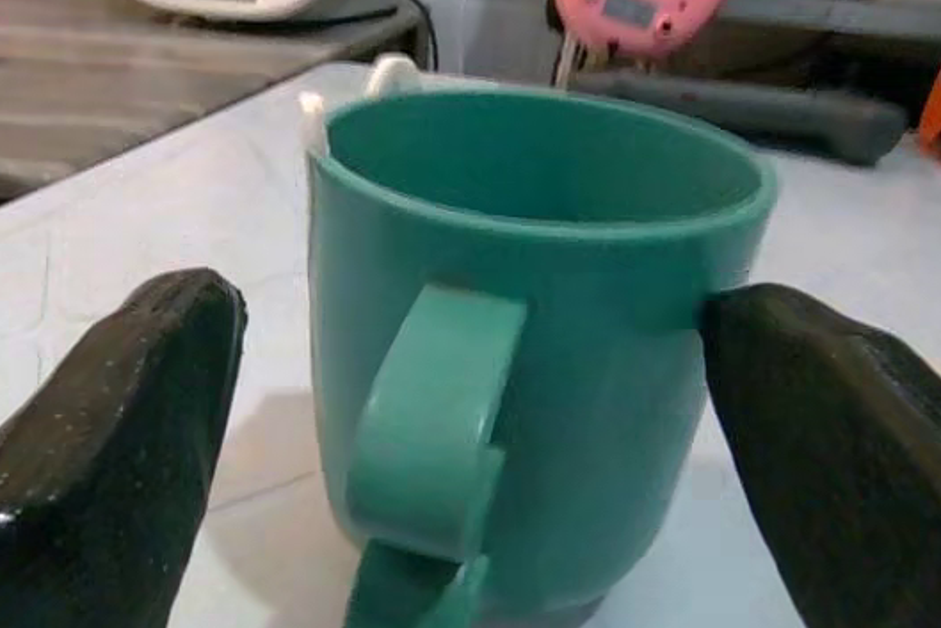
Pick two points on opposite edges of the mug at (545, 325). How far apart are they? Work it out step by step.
Actual size ≈ 10.5 cm
Edge pixels: (537, 91), (556, 607)
Apparent size = √((556 - 537)² + (607 - 91)²) = 516 px
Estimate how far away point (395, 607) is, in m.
0.086
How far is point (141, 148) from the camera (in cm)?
40.8
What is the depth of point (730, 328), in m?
0.096
